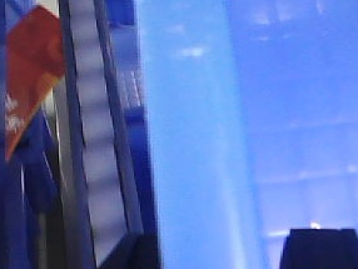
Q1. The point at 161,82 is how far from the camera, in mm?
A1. 116 mm

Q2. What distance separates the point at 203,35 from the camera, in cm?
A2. 12 cm

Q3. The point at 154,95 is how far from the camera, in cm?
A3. 12 cm

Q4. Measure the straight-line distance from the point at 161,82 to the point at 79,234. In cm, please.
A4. 29 cm

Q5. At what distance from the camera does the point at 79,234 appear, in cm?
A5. 39 cm

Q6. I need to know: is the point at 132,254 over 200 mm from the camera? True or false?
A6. False

